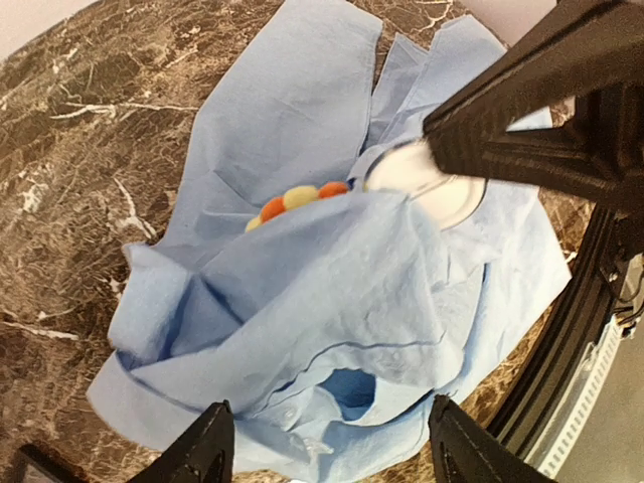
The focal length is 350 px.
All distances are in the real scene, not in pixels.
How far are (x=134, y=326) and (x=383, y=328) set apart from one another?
104 mm

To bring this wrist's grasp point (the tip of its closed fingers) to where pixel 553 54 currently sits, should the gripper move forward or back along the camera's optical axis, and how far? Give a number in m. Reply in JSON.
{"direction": "back", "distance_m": 0.025}

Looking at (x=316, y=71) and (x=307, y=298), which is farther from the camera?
(x=316, y=71)

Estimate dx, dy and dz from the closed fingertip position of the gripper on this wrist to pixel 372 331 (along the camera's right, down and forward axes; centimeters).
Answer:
(1.8, -2.0, 3.0)

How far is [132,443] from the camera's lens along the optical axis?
216 millimetres

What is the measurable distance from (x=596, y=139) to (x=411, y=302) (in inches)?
3.54

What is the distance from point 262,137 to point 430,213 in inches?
9.21

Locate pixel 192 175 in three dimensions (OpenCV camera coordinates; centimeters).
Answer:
(-11.0, -5.6, 28.9)

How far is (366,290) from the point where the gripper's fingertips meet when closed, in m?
0.047

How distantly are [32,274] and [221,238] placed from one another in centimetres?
18.4

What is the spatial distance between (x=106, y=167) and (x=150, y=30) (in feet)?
0.632

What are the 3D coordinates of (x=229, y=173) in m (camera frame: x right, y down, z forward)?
(-0.077, -0.058, 0.295)

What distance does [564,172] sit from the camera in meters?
0.086

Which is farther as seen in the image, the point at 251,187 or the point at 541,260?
the point at 541,260

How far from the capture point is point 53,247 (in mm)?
245

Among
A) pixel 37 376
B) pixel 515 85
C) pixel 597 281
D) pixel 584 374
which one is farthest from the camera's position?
pixel 597 281

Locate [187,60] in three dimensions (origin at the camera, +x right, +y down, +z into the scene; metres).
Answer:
(-0.143, -0.196, 0.328)

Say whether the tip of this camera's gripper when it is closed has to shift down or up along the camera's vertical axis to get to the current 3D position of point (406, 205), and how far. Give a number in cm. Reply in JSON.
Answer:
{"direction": "up", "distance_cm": 6.5}

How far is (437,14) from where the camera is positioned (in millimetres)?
455

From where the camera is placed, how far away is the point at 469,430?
0.228 ft

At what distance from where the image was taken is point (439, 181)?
10.8 cm

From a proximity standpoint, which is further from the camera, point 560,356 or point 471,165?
point 560,356

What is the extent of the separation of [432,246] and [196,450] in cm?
9.9

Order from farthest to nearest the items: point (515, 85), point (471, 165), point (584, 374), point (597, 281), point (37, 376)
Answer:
1. point (597, 281)
2. point (584, 374)
3. point (37, 376)
4. point (471, 165)
5. point (515, 85)

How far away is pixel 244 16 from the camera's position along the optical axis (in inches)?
14.35

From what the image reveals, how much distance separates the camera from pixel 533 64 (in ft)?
0.235

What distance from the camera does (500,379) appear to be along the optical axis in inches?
11.78
